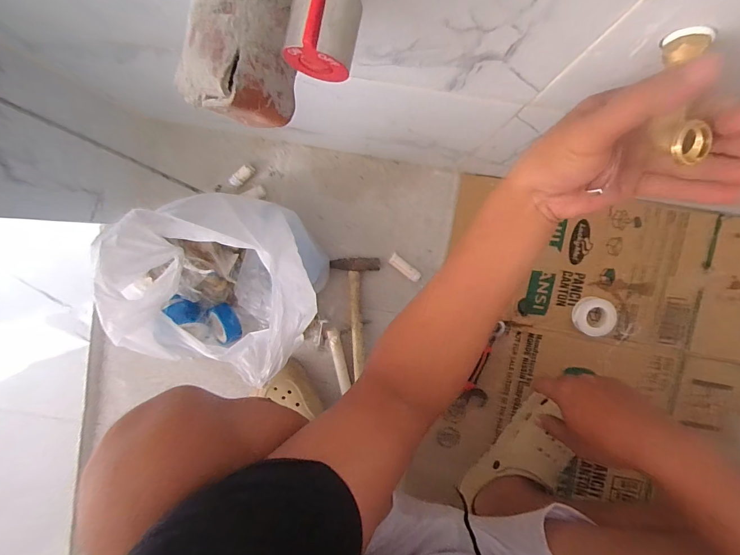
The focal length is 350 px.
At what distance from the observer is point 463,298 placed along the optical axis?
1.032ft

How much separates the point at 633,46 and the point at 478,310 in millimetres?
215

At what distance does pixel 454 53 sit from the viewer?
25.6 cm

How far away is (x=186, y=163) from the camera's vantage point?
573mm

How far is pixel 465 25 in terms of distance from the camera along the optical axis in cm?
22.3

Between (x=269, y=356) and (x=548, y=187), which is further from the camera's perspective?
(x=269, y=356)

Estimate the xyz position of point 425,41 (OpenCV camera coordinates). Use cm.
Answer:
(4.1, -17.1, 24.8)

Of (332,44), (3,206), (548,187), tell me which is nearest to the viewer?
(332,44)

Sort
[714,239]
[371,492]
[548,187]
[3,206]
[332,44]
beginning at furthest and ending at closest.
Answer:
[714,239], [3,206], [371,492], [548,187], [332,44]

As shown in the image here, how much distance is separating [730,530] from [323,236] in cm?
56.1

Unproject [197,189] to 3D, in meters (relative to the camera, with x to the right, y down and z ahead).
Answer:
(-0.289, -0.149, 0.593)

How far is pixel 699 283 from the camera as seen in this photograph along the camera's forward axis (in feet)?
2.00

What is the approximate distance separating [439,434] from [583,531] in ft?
0.94

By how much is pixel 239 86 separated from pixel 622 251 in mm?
678

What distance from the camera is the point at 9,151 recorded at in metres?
0.42

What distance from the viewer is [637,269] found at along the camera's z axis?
61.1cm

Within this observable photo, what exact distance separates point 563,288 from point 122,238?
0.65 metres

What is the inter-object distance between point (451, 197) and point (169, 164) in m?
0.46

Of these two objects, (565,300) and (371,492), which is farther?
(565,300)

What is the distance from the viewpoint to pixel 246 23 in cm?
16.6

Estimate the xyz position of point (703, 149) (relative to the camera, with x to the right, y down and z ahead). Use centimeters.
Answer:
(19.2, -7.4, 19.4)

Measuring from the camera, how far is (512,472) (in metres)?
0.58
